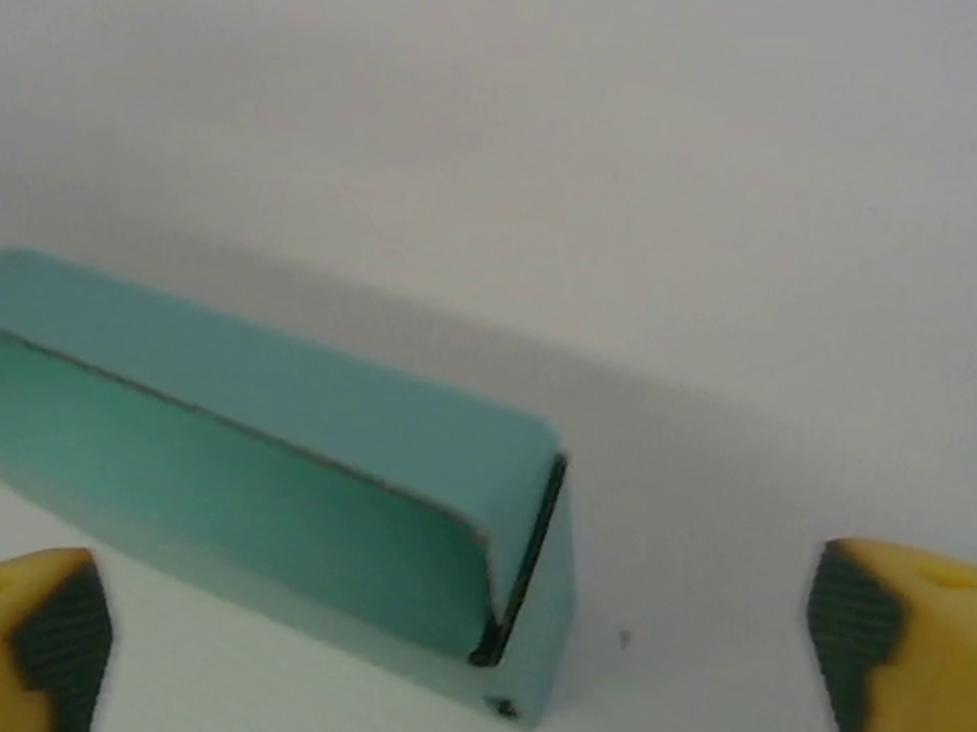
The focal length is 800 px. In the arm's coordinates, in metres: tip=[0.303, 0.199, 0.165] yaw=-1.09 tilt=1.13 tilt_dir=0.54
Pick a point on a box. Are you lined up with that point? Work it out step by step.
Box: pixel (229, 469)
Where the gripper would land if it went straight down: (500, 690)
Error right in the picture ≈ -0.050 m
Error up in the picture ≈ 0.038 m
Picture right, in the arm's axes = (cos(yaw), sin(yaw)) = (cos(-1.09), sin(-1.09)) = (0.462, -0.887)
Picture up, in the arm's axes = (-sin(yaw), cos(yaw)) = (0.887, 0.462)
Move = error right · picture right + error up · picture up = -0.050 · (0.462, -0.887) + 0.038 · (0.887, 0.462) = (0.011, 0.062) m
Target = tip + move = (0.303, 0.199) + (0.011, 0.062) = (0.314, 0.261) m
Length of the move = √(0.011² + 0.062²) = 0.063 m
Lined up (within 0.02 m)? 0.063 ≥ 0.02, so no
